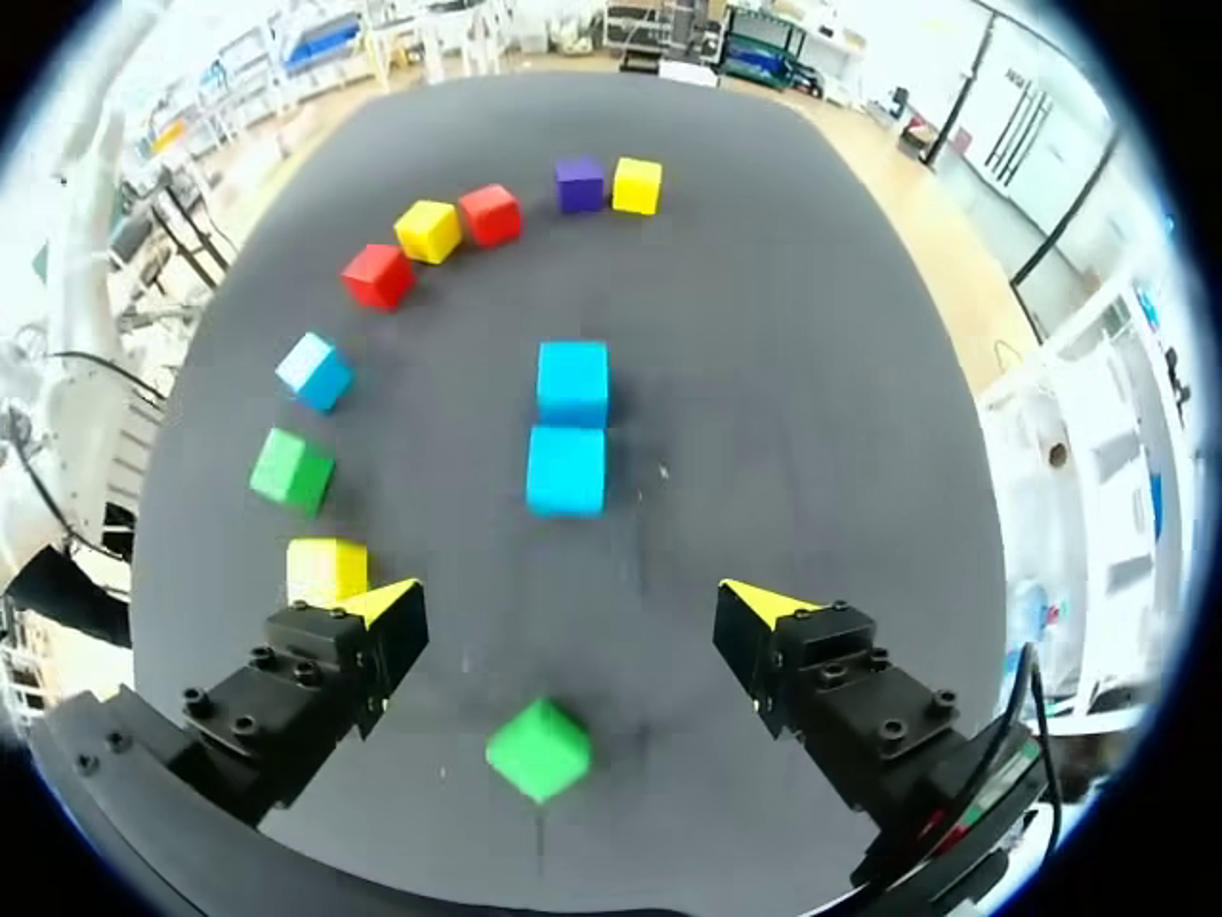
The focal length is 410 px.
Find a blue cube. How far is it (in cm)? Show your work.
Position in the image: (566, 463)
Opposite edges: (527, 471), (604, 471)
Apparent size = 604 - 527 = 77 px
Physical size ≈ 3.0 cm
Depth = focal length × physical size / apparent size = 410 × 3.0 / 77 = 16.0 cm
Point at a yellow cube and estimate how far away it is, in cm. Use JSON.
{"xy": [430, 230], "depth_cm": 21.3}
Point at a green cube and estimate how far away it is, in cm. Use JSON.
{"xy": [291, 476], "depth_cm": 15.5}
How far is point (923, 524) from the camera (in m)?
0.18
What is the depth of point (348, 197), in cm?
27.5
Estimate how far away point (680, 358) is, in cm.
21.5
